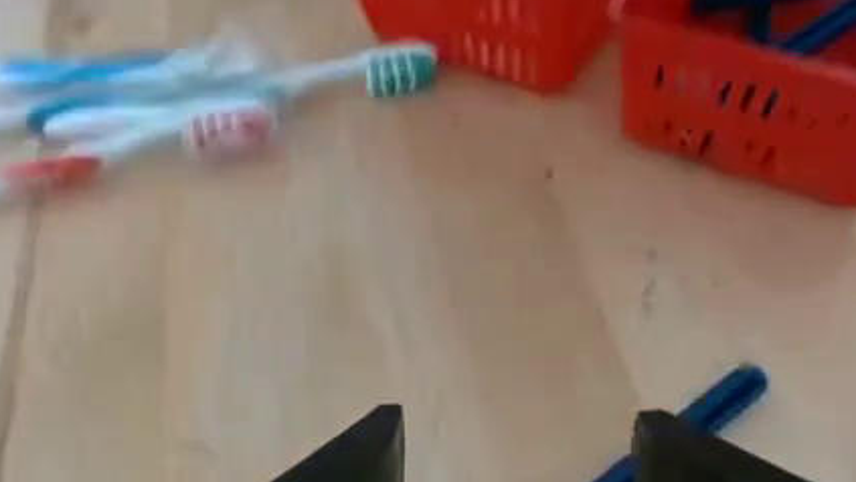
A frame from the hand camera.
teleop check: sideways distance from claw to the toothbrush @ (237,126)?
3.7in to the left.
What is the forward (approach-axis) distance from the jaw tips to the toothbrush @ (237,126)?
6.6in.
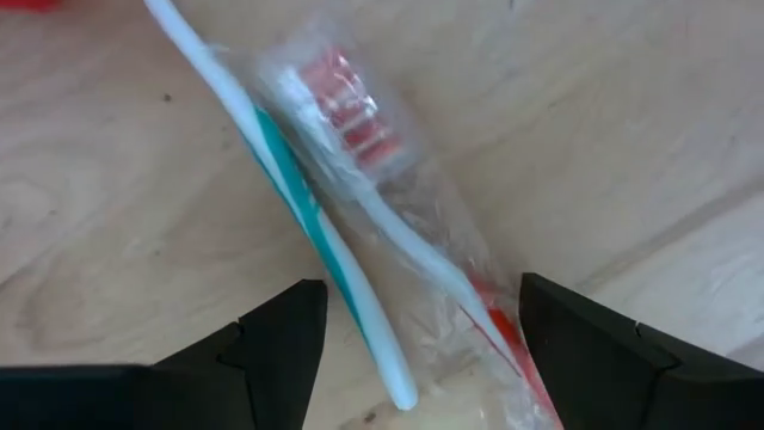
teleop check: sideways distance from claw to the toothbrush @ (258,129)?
1.6in to the left.
